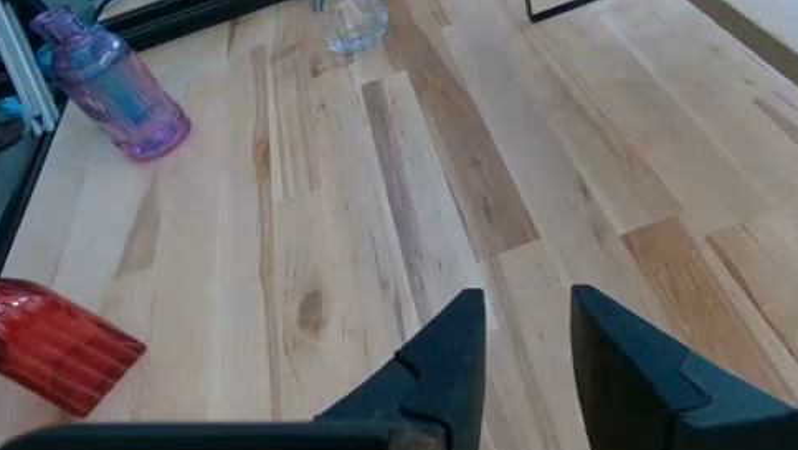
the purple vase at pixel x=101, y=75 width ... 2.5 in
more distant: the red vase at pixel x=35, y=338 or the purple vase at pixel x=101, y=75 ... The purple vase
